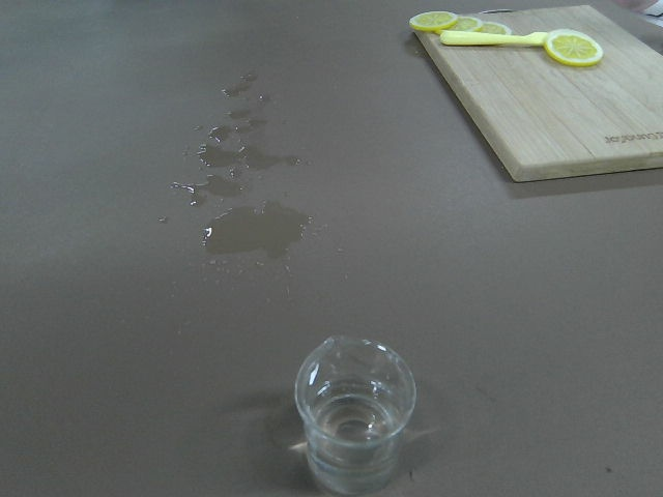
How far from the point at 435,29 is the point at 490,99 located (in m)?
0.164

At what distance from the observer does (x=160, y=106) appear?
494mm

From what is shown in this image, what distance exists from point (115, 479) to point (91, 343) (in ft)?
0.291

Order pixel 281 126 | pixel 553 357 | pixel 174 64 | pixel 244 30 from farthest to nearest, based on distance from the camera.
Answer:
pixel 244 30 → pixel 174 64 → pixel 281 126 → pixel 553 357

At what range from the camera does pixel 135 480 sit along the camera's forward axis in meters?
0.231

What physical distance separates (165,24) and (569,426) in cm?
67.1

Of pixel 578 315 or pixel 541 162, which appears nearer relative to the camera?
pixel 578 315

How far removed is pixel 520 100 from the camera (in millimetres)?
453

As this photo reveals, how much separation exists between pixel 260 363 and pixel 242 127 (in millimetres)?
264

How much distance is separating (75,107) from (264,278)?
32.5cm

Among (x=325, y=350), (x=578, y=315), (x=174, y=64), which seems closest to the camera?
(x=325, y=350)

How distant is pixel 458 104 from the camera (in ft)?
1.598

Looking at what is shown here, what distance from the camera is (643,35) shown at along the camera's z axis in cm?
58.8

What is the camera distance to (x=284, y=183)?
0.398m

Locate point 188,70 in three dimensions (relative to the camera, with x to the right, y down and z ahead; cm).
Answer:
(-16.7, -20.4, 55.3)

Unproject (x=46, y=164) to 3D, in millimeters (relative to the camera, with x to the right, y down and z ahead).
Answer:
(-253, -73, 422)

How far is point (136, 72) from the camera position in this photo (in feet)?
1.806

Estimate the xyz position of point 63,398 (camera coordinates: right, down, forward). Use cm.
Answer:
(-14.8, 8.3, 26.3)

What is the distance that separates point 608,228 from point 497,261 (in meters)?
0.095

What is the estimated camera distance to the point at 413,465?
23.5 centimetres

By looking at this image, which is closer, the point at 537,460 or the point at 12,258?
the point at 537,460

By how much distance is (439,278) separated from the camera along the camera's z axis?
1.054 feet

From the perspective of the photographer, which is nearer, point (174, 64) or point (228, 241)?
point (228, 241)
